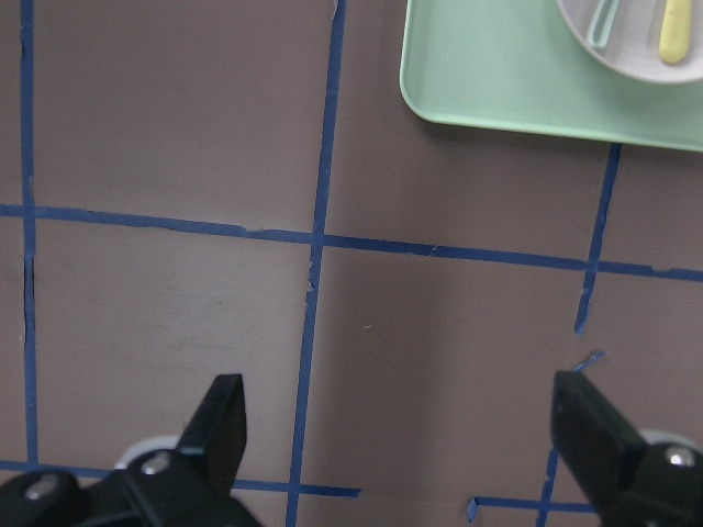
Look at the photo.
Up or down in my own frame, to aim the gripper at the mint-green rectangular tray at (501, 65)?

up

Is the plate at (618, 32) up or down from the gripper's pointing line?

up

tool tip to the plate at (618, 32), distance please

38.7 cm

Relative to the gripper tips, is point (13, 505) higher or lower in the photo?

lower

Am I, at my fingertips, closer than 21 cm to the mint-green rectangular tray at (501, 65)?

no

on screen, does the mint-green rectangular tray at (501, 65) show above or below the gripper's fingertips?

above

